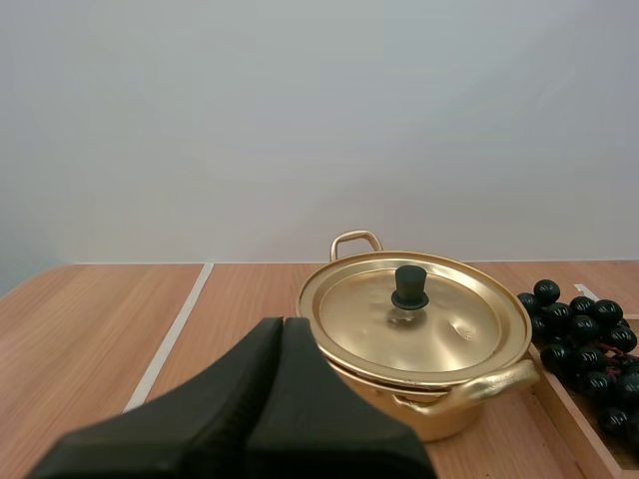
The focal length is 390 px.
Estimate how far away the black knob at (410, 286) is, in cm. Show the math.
Actual span ≈ 3.2 cm
Edge pixels: (410, 265), (410, 309)
Span in pixels = 309 - 265 = 44 px
Distance = focal length * actual span / span in pixels = 390 * 3.2 / 44 = 28.4 cm
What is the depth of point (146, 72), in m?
0.405
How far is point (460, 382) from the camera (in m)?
0.212
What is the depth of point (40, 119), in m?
0.427
